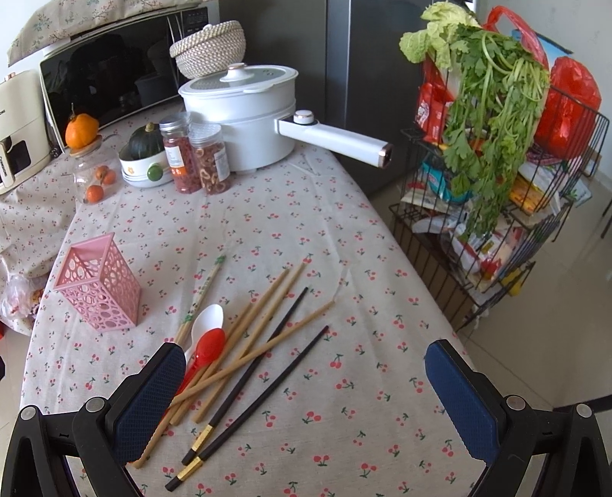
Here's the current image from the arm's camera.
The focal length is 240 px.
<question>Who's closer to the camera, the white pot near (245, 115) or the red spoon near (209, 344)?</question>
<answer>The red spoon</answer>
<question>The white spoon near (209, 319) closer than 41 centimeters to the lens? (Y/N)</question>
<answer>Y</answer>
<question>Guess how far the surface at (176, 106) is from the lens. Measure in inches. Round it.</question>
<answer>26 inches</answer>
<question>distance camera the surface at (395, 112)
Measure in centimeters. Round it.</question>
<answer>80 centimeters</answer>
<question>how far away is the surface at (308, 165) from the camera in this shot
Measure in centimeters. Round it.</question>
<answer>56 centimeters</answer>
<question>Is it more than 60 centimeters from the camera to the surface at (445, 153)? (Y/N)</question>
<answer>N</answer>
